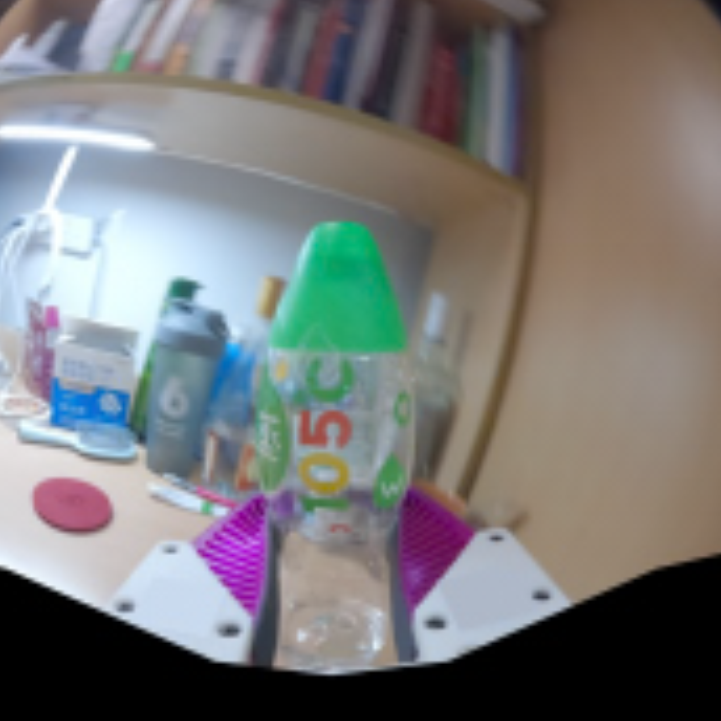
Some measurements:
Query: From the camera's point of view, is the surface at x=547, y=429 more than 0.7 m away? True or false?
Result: False.
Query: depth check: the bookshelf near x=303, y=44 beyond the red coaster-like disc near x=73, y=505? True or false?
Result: True.
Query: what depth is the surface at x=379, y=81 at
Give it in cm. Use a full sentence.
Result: The distance between the lens and the surface at x=379, y=81 is 32.8 cm.
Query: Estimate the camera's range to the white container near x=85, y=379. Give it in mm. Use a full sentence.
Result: The distance between the lens and the white container near x=85, y=379 is 394 mm.
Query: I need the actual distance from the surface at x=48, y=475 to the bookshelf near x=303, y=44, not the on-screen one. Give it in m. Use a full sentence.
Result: The surface at x=48, y=475 and the bookshelf near x=303, y=44 are 0.604 m apart.
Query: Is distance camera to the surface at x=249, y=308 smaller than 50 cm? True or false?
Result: False.
